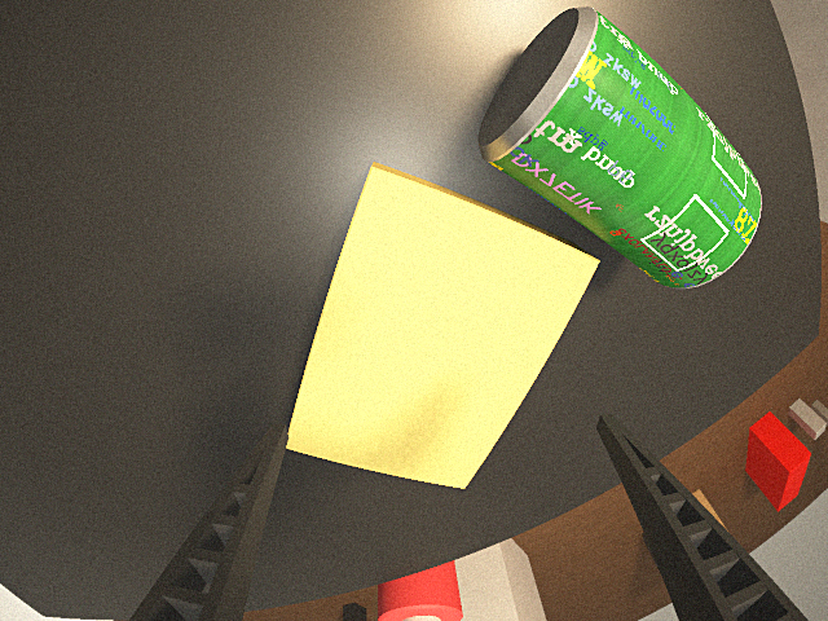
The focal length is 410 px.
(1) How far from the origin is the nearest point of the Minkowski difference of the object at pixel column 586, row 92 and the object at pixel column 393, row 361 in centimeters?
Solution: 0.9 centimeters
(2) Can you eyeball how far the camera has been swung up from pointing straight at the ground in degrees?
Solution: 25°
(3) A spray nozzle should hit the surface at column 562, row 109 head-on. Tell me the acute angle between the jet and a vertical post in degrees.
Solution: 21°
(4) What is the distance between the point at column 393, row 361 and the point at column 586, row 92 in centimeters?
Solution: 13.6 centimeters
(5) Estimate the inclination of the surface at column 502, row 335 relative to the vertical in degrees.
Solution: 90°
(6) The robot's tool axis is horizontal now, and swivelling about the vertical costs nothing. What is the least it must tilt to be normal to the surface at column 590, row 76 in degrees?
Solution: 88°
